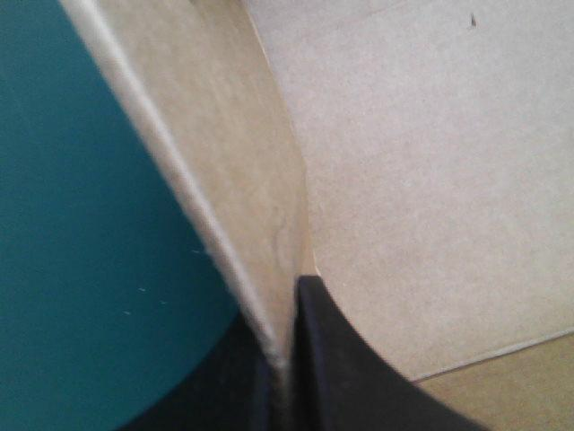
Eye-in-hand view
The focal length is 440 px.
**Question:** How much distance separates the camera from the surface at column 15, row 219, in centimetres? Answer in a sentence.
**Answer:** Relative to the camera, the surface at column 15, row 219 sits at a depth of 17.1 cm.

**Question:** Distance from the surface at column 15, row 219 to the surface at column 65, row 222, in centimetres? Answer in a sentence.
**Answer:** In the real scene, the surface at column 65, row 222 and the surface at column 15, row 219 are separated by 2.0 cm, point to point.

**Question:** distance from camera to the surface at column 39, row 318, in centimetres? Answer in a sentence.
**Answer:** The camera sees the surface at column 39, row 318 at a depth of 18.1 cm.

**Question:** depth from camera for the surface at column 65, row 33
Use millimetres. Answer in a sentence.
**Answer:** Seen from the camera, the surface at column 65, row 33 lies at a depth of 151 mm.

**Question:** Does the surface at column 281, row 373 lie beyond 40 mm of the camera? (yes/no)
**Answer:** yes

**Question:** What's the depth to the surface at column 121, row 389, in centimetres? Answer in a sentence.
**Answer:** The camera is separated from the surface at column 121, row 389 by 19.5 cm.

